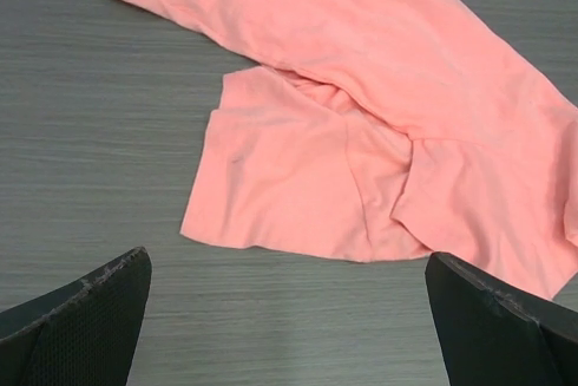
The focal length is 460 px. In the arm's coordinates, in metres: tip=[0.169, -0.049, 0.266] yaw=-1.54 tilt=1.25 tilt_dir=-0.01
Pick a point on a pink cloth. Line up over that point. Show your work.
Pink cloth: at (389, 133)
Going straight down, the gripper lands at: (262, 340)
Offset right in the image ≈ 0.122 m
Offset up in the image ≈ 0.200 m
Image right, in the arm's axes = (cos(yaw), sin(yaw)) = (cos(-1.54), sin(-1.54)) = (0.031, -1.000)
Image up, in the arm's axes = (-sin(yaw), cos(yaw)) = (1.000, 0.031)
Move = offset right × image right + offset up × image up = 0.122 × (0.031, -1.000) + 0.200 × (1.000, 0.031) = (0.204, -0.116) m
Target = tip + move = (0.169, -0.049) + (0.204, -0.116) = (0.373, -0.165) m
Length of the move = √(0.204² + (-0.116)²) = 0.235 m
Lined up to begin with (within 0.02 m)? 0.235 ≥ 0.02, so no
